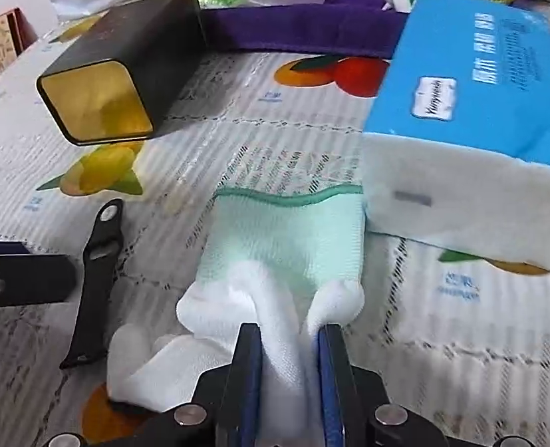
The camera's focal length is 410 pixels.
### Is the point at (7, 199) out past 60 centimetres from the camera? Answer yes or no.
no

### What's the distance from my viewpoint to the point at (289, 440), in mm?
The camera is 106 millimetres from the point at (289, 440).

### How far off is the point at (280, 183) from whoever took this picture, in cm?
Close to 20.8 centimetres.

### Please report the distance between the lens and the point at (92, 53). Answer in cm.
Depth: 22.5 centimetres.

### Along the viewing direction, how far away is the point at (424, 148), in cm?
The point at (424, 148) sits about 13.2 centimetres away.

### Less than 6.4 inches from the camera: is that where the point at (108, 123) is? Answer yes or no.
no

